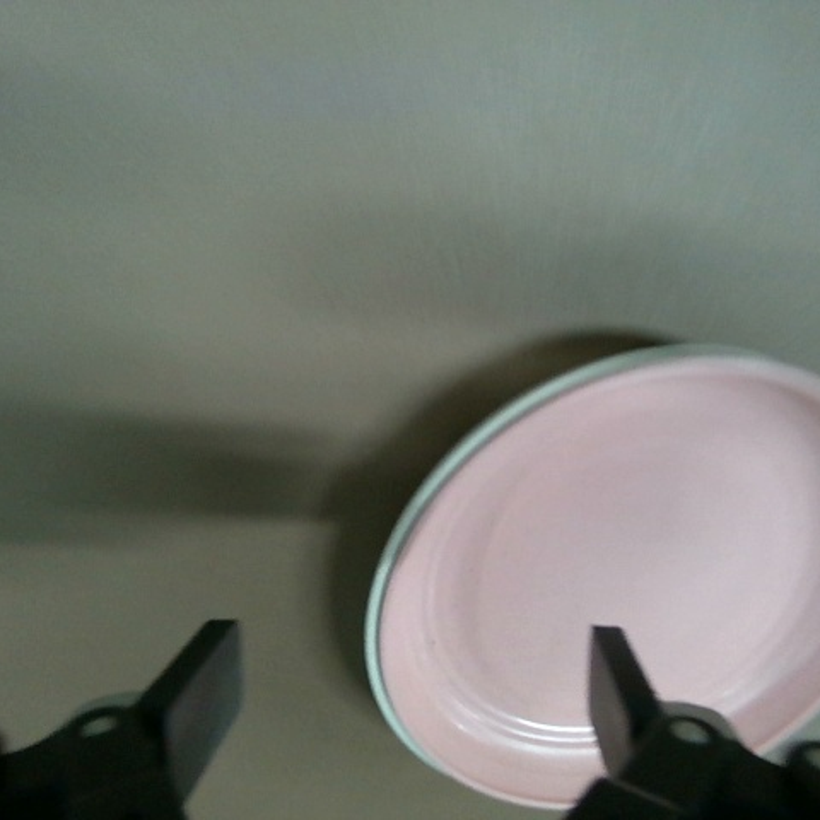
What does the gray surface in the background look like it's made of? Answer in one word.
Metal
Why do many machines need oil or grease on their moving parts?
It reduces friction, so the parts move smoothly and wear out more slowly.
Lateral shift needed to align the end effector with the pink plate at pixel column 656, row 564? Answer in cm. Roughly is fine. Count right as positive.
9
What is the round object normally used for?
Serving or holding food
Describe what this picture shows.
A pink dish with a pale green rim sits on a plain grayish surface, with two dark gripper fingers at the bottom of the view.
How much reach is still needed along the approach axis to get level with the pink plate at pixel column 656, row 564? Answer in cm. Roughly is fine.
9
